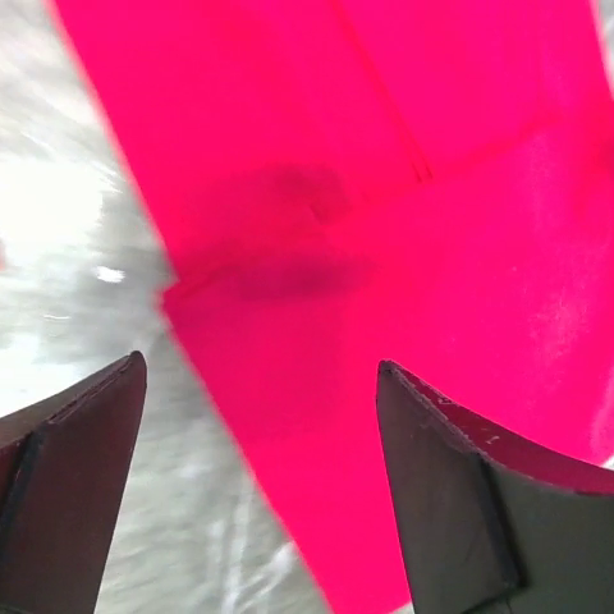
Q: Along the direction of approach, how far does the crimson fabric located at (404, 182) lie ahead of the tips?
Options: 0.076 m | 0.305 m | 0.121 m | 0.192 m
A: 0.121 m
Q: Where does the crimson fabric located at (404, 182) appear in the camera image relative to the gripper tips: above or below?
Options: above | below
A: above
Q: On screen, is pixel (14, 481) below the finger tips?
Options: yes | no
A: yes
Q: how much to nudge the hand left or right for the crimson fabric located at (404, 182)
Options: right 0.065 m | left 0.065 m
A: right 0.065 m
